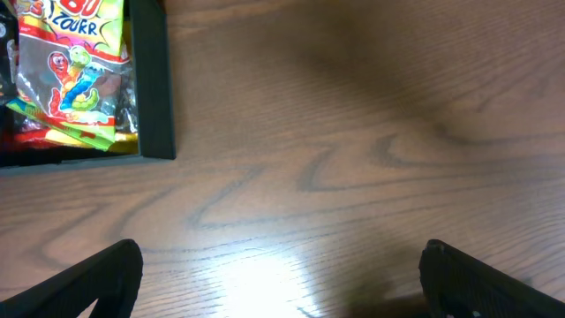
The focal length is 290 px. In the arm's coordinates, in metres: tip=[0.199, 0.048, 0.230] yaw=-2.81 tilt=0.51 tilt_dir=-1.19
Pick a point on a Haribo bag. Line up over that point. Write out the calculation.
Haribo bag: pixel (73, 53)
Spot straight below the gripper: (286, 204)
Gap right in the image ≈ -0.197 m
Gap up in the image ≈ 0.144 m
Image right, in the arm's axes = (cos(yaw), sin(yaw)) = (cos(-2.81), sin(-2.81)) = (-0.946, -0.326)
Image up, in the arm's axes = (-sin(yaw), cos(yaw)) = (0.326, -0.946)
Move = gap right · image right + gap up · image up = -0.197 · (-0.946, -0.326) + 0.144 · (0.326, -0.946) = (0.233, -0.072) m
New position = tip + move = (0.199, 0.048) + (0.233, -0.072) = (0.432, -0.024) m
Length of the move = √(0.233² + (-0.072)²) = 0.244 m
Already lined up (within 0.02 m)? 0.244 ≥ 0.02, so no
